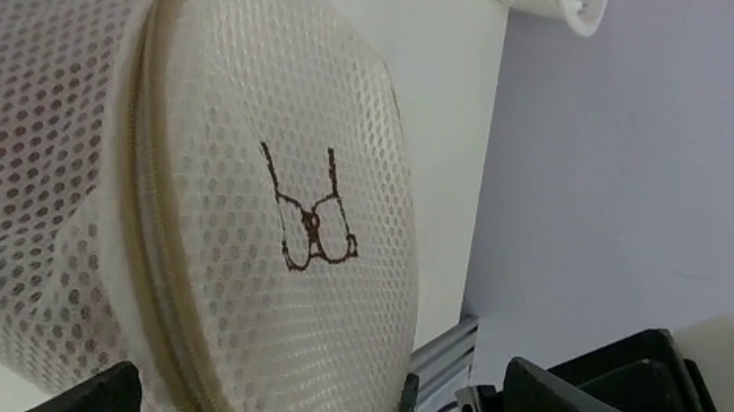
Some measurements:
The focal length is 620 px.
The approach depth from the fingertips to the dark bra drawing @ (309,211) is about 6.1 centimetres.
